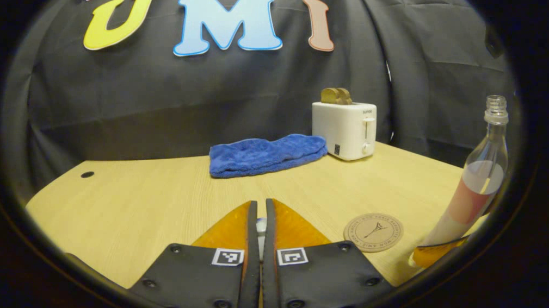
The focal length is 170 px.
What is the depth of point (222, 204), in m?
0.280
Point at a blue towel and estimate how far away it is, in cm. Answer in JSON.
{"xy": [251, 157], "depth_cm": 46.1}
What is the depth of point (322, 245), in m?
0.064
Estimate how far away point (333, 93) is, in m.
0.468
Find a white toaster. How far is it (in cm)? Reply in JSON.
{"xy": [343, 121], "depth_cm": 40.8}
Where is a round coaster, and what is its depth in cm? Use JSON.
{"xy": [374, 228], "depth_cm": 16.2}
